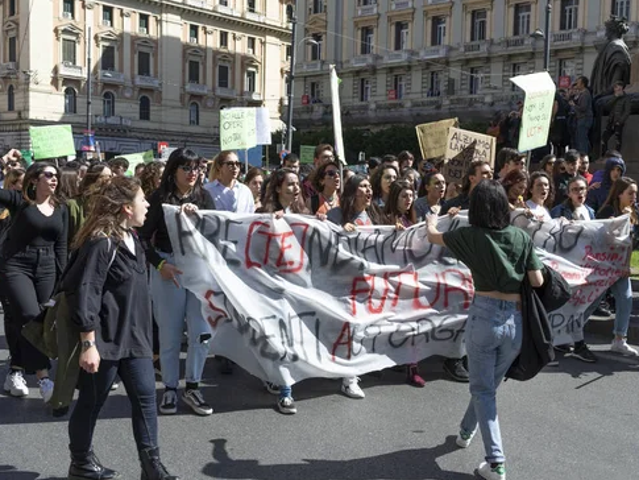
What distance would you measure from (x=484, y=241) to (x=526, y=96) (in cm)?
482

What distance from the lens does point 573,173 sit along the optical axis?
381 inches

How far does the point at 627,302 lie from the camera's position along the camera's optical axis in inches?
283

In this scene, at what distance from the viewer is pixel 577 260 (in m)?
7.06

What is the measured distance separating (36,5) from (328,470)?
210ft

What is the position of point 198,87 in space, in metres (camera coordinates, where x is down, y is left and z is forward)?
(-13.50, 10.74, 71.35)

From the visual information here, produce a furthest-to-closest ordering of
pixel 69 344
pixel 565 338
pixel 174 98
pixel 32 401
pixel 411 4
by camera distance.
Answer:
pixel 174 98
pixel 411 4
pixel 565 338
pixel 32 401
pixel 69 344

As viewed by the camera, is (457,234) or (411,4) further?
(411,4)

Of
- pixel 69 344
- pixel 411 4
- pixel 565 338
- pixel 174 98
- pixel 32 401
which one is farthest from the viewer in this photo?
pixel 174 98

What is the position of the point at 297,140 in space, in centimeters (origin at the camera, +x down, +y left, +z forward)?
(-711, 160, 5725)

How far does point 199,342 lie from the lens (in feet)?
18.7

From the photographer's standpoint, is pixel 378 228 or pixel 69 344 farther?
pixel 378 228

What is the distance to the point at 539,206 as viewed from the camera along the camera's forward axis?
276 inches

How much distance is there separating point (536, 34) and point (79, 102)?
158ft

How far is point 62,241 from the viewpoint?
597 centimetres

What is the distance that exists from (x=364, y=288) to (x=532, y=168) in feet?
36.1

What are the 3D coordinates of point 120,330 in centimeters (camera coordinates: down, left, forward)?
(46, 101, 410)

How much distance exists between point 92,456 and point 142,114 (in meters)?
67.5

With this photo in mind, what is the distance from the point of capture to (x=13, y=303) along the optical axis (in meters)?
5.71

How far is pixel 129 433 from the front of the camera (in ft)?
16.7

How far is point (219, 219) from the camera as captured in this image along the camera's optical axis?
583 cm

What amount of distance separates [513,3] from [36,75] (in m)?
36.1

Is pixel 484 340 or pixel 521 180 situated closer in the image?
pixel 484 340
